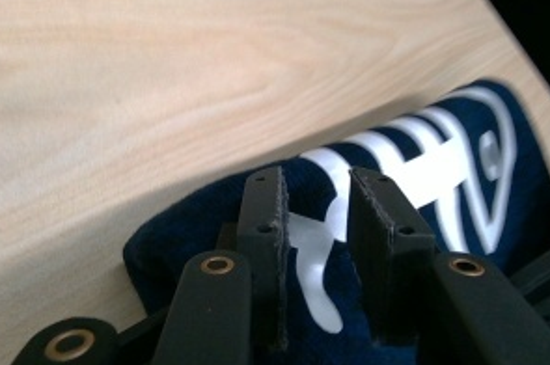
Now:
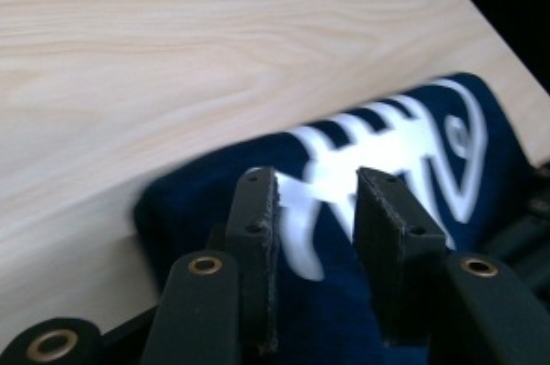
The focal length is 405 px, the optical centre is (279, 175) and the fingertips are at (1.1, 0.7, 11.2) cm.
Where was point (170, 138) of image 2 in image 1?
[176, 148]
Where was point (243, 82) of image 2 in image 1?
[257, 82]
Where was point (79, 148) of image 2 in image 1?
[69, 159]
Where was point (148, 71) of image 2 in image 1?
[151, 66]
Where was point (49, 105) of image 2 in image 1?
[34, 104]
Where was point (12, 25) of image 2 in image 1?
out of view
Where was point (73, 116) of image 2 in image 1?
[63, 119]
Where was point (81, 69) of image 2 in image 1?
[72, 61]
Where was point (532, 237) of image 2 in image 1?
out of view
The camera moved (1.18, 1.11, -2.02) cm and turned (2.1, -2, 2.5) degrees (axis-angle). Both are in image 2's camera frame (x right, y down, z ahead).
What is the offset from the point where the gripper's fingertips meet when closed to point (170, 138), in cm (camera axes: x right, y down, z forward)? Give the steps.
In image 1: (176, 148)
Lens distortion: small
Without the rotation = (176, 148) rotated by (-2.1, 2, -2.5) degrees = (190, 167)
Disparity in y = 167 - 138 = 29 px
Pixels from centre = 167 - 175 = -8 px
Depth = (focal length × move down - pixels from centre × move ahead) / disparity = (405 × 1.11 - (-8) × (-2.02)) / 29 = (449.55 - 16.16) / 29 = 433.39 / 29 = 14.9 cm
Right of the camera = (x - centre x) × depth / focal length = (170 - 279) × 14.9 / 405 = -4.0 cm
Down from the camera = (y - centre y) × depth / focal length = (138 - 175) × 14.9 / 405 = -1.4 cm
From the fingertips = (right, down, depth) - fingertips = (-4.0, -1.4, 14.9) - (1.1, 0.7, 11.2) = (-5.1, -2.1, 3.7) cm
Is that point where the fingertips would close? no
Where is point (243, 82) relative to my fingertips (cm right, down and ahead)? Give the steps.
In image 1: (257, 82)
Lens distortion: small
Without the rotation = (257, 82) rotated by (-2.1, 2, -2.5) degrees = (268, 98)
Disparity in x = 268 - 243 = 25 px
Pixels from centre = 268 - 279 = -11 px
Depth = (focal length × move right - pixels from centre × move ahead) / disparity = (405 × 1.18 - (-11) × (-2.02)) / 25 = (477.9 - 22.22) / 25 = 455.68 / 25 = 18.2 cm
Right of the camera = (x - centre x) × depth / focal length = (243 - 279) × 18.2 / 405 = -1.6 cm
Down from the camera = (y - centre y) × depth / focal length = (82 - 175) × 18.2 / 405 = -4.2 cm
From the fingertips = (right, down, depth) - fingertips = (-1.6, -4.2, 18.2) - (1.1, 0.7, 11.2) = (-2.7, -4.9, 7.0) cm
Is that point where the fingertips would close? no
